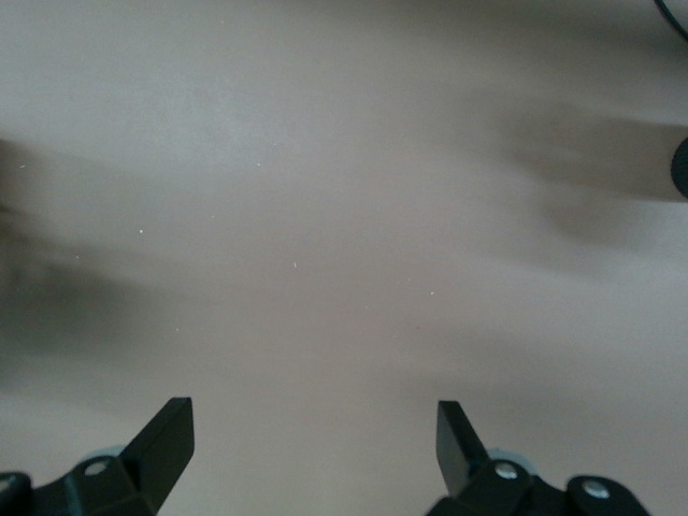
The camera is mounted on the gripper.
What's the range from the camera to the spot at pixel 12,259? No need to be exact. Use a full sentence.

From where the picture was taken, the spot at pixel 12,259 is about 0.59m away.

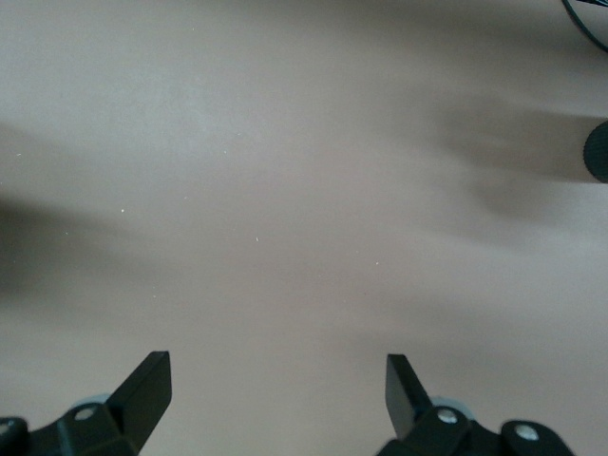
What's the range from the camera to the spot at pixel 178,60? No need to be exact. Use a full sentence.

From where the picture was taken, the spot at pixel 178,60 is about 0.56m away.

